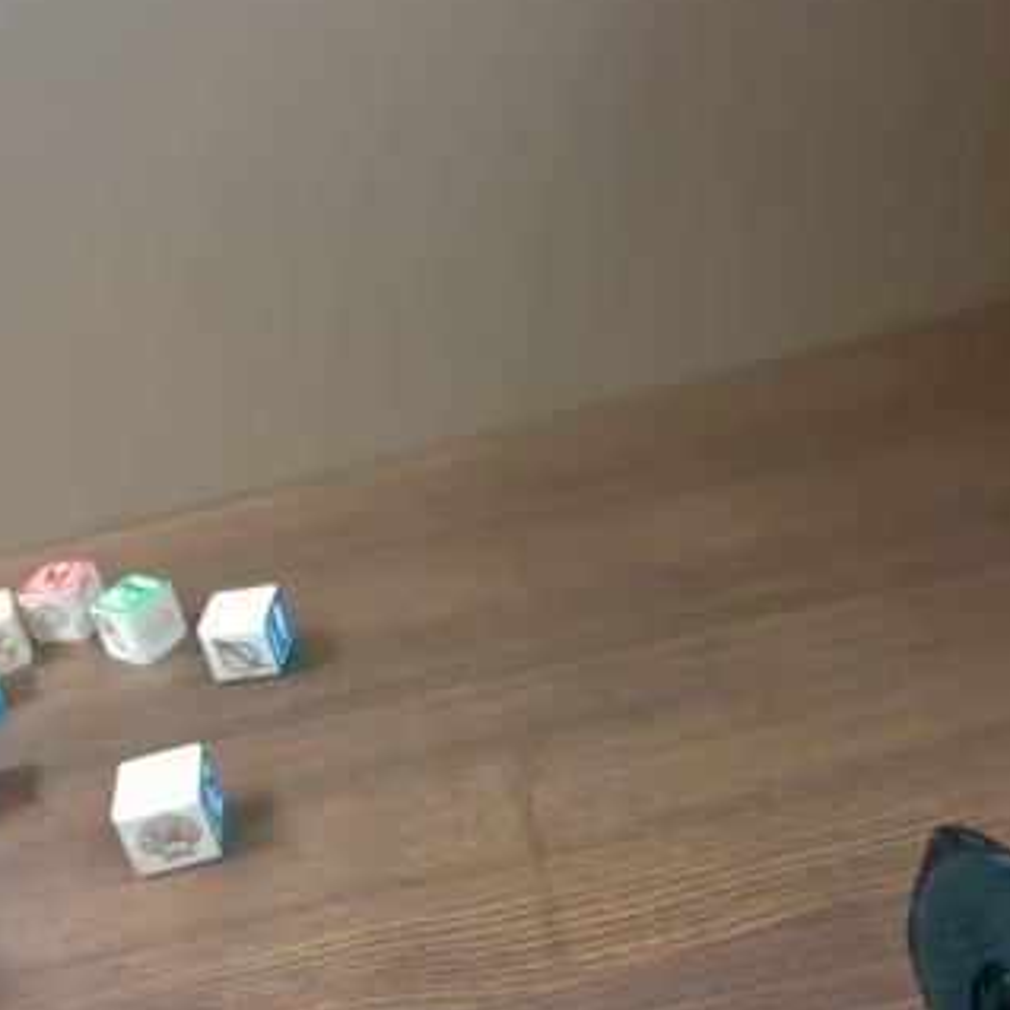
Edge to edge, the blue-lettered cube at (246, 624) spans 4 centimeters.
